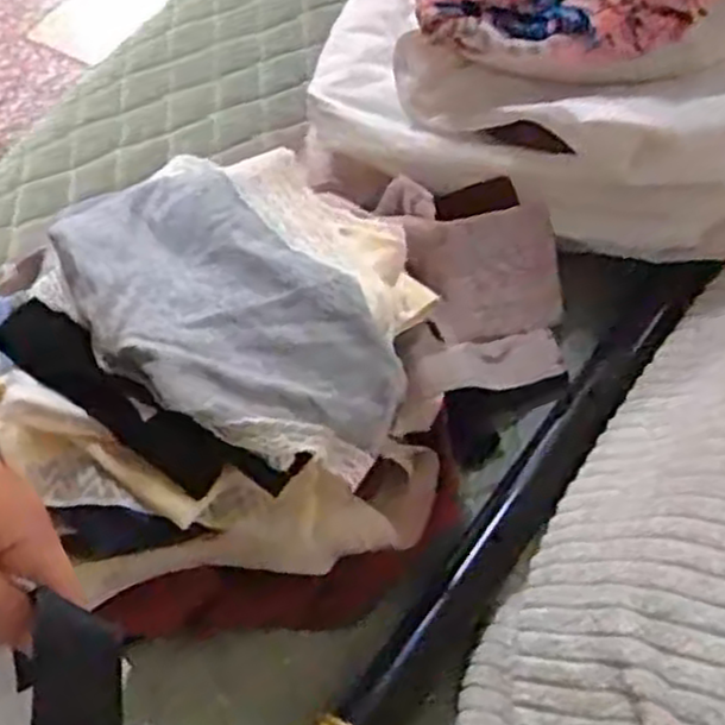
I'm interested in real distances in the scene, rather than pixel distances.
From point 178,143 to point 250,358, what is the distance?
336 mm

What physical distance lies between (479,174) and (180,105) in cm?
26.7

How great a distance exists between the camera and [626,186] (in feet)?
1.727

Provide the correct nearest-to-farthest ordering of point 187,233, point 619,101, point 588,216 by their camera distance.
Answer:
point 187,233 < point 619,101 < point 588,216

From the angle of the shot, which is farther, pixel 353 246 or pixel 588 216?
pixel 588 216

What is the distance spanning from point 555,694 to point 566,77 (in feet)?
1.062

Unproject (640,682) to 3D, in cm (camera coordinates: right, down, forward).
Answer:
(11.0, 12.7, 35.3)

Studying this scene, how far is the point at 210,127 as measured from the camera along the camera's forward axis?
0.689 m

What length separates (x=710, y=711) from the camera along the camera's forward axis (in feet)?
1.062

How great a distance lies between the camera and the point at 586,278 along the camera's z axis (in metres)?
0.557

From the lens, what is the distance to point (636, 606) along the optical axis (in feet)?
1.207

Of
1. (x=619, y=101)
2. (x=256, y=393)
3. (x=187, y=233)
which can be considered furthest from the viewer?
(x=619, y=101)

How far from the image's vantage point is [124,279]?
411mm

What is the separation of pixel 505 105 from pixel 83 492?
1.023ft

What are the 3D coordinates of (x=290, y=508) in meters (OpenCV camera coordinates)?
(-0.034, 0.068, 0.421)

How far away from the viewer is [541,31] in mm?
522

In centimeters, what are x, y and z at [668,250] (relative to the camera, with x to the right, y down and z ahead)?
(17.9, -6.5, 53.8)

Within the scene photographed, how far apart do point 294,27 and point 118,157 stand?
7.42 inches

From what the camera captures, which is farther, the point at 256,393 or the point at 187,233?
the point at 187,233

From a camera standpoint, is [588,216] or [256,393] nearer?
[256,393]

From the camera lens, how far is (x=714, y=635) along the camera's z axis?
33.7 cm

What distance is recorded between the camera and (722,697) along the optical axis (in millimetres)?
322

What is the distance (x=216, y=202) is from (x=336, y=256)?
0.209 ft
